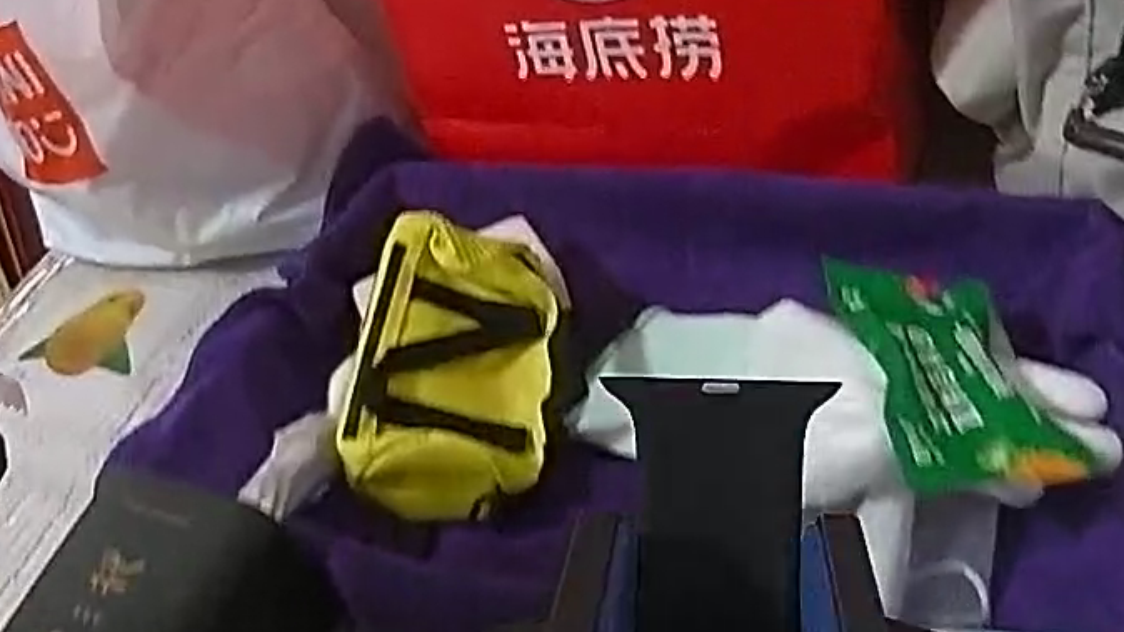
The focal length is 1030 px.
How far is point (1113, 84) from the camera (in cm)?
36.3
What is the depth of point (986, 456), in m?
0.258
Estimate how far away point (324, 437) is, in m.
0.333
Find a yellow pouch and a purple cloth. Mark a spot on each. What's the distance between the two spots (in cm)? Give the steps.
Yellow pouch: at (451, 401), depth: about 34.5 cm
Purple cloth: at (701, 242), depth: about 43.0 cm
Gap across the image: about 10.2 cm
Depth gap = 43.0 - 34.5 = 8.5 cm
Total distance = sqrt(gap across the image^2 + depth gap^2) = sqrt(10.2^2 + 8.5^2) = 13.3 cm
